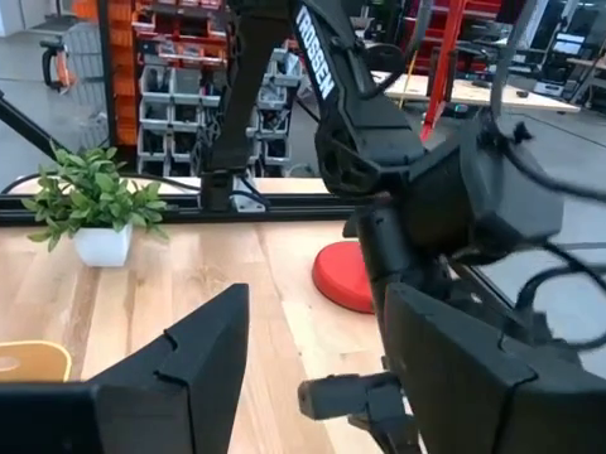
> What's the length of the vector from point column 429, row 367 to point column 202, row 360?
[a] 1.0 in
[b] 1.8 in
[b] 1.8 in
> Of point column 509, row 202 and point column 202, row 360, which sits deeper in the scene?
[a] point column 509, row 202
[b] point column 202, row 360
[a] point column 509, row 202
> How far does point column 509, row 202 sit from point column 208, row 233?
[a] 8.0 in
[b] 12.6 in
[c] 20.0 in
[c] 20.0 in
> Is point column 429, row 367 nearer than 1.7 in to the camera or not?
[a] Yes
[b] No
[b] No
